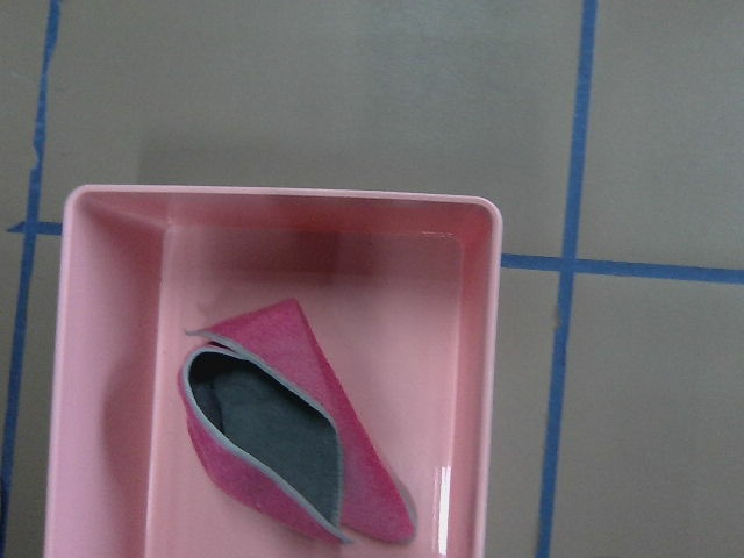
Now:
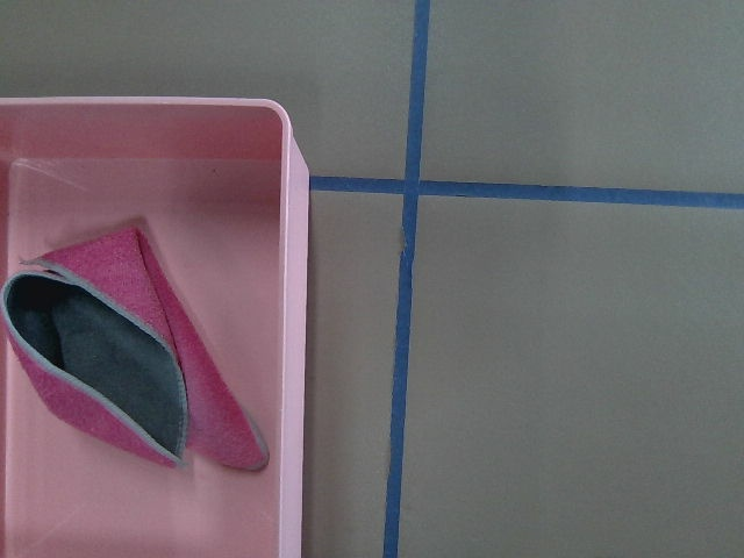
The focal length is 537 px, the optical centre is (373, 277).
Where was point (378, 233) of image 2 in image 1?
[533, 309]
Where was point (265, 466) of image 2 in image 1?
[413, 541]
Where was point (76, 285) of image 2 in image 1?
[247, 360]
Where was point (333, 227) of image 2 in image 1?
hidden
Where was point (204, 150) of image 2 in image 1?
[367, 226]
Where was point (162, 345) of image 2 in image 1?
[328, 421]
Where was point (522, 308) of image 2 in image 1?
[678, 389]
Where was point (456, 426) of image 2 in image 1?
[608, 505]
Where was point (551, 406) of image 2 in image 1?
[705, 488]
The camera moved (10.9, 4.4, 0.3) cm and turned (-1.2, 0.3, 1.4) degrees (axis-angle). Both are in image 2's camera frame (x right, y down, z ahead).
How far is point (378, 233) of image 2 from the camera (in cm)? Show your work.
Match in image 1: (533, 309)
Lens distortion: small
Corrected for the turn = (533, 309) rotated by (1.2, -0.3, -1.4) degrees = (530, 294)
Shift in x = 530 − 378 = 152 px
Pixels from centre = 530 − 373 = 157 px
Depth = (focal length × move right − pixels from centre × move ahead) ÷ shift = (537 × 10.9 − 157 × 0.3) ÷ 152 = (5853.3 − 47.1) ÷ 152 = 5806.2 ÷ 152 = 38.2 cm
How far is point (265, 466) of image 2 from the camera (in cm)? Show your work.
Match in image 1: (413, 541)
Lens distortion: small
Corrected for the turn = (413, 541) rotated by (1.2, -0.3, -1.4) degrees = (416, 526)
Shift in x = 416 − 265 = 151 px
Pixels from centre = 416 − 373 = 43 px
Depth = (focal length × move right − pixels from centre × move ahead) ÷ shift = (537 × 10.9 − 43 × 0.3) ÷ 151 = (5853.3 − 12.9) ÷ 151 = 5840.4 ÷ 151 = 38.7 cm
